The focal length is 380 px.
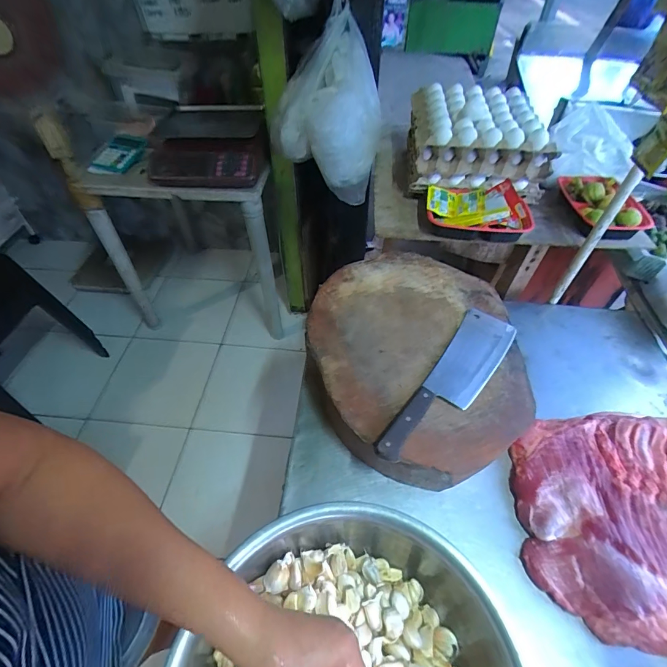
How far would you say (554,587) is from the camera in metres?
0.534

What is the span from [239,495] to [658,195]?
1.524m

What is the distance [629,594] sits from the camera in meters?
0.496

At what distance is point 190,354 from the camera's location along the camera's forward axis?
5.296 feet

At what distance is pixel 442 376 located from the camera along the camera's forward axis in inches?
25.53

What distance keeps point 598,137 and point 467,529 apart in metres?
0.942

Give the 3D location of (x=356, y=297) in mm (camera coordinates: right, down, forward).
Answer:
(46, -73, 768)

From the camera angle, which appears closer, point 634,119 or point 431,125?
point 431,125

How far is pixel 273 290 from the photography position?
1.491m

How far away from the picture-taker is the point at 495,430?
1.976 feet

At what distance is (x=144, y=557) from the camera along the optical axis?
0.293 meters

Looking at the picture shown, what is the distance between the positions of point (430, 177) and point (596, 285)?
42.18 inches

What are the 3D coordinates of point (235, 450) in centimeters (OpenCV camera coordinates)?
(-34.4, 41.1, 134.2)

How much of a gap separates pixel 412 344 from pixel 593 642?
1.559ft

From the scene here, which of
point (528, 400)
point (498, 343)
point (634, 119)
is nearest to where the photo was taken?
point (528, 400)

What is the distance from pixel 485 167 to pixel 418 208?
0.538ft

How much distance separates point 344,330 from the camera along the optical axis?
70.7 centimetres

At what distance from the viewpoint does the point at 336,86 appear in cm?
85.7

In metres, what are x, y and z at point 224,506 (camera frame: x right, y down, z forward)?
(-0.352, 0.555, 1.226)

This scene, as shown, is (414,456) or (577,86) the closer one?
(414,456)

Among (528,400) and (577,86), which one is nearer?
(528,400)

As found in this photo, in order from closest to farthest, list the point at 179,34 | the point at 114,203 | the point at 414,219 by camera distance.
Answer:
the point at 414,219, the point at 179,34, the point at 114,203

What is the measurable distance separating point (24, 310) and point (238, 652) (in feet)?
5.225
